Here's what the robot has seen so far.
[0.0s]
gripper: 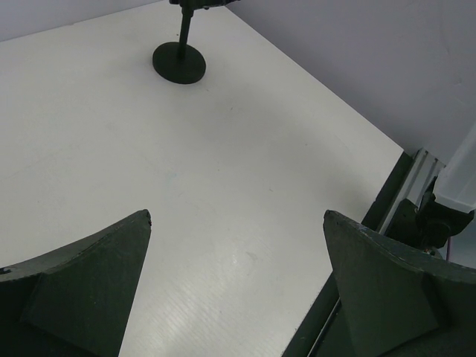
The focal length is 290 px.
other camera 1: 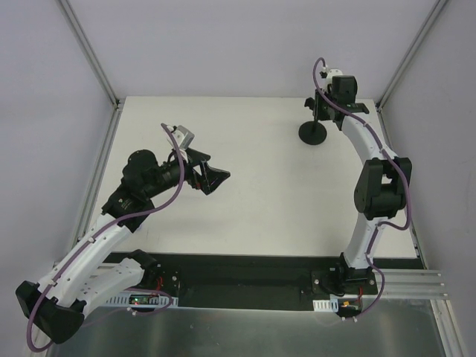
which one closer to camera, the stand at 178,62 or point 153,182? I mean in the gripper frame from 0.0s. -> point 153,182
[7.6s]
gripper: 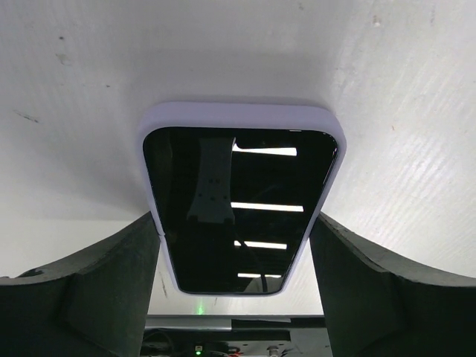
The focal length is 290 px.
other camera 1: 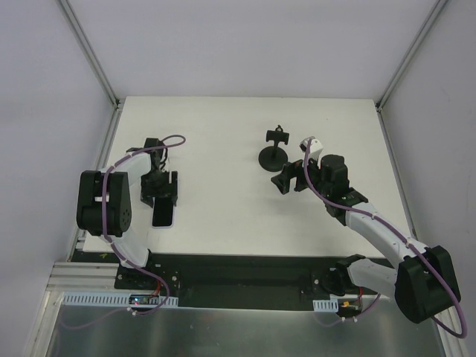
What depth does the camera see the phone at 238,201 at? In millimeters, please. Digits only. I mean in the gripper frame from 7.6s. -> 122
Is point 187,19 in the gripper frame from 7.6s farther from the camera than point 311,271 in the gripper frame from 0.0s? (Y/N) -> N
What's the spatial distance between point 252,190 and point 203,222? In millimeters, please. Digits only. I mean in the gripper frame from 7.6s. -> 31
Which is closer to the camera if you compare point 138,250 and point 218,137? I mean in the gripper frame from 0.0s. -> point 138,250
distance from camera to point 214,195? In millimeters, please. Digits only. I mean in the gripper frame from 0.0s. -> 490
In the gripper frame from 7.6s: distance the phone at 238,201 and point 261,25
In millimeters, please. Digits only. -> 66
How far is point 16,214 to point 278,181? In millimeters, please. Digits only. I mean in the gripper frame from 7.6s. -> 131
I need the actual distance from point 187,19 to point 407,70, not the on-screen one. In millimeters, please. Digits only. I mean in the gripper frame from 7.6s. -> 70
